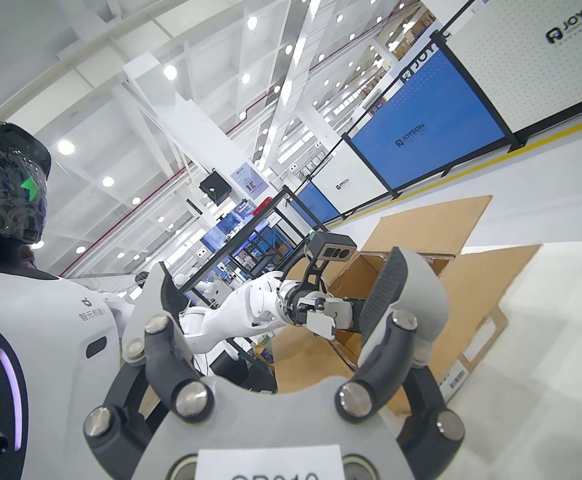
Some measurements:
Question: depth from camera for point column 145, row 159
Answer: The depth is 190.7 in.

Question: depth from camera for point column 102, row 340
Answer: The depth is 15.5 in.

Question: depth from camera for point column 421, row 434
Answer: The depth is 2.6 in.

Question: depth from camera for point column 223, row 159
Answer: The depth is 157.0 in.

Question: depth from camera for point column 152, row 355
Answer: The depth is 2.7 in.

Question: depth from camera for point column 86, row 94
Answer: The depth is 111.8 in.

